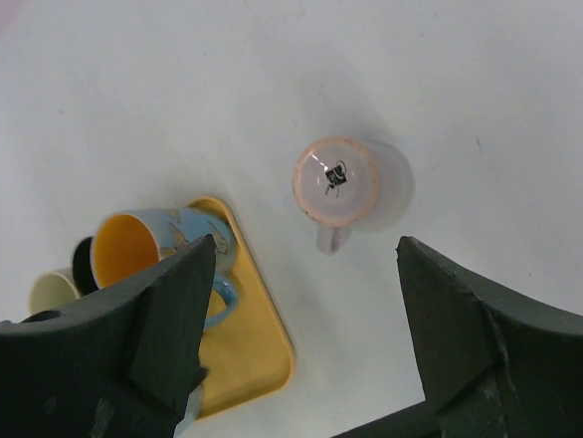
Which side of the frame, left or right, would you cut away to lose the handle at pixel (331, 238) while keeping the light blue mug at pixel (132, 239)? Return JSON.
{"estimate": "right"}
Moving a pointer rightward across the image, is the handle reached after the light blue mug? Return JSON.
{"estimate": "yes"}
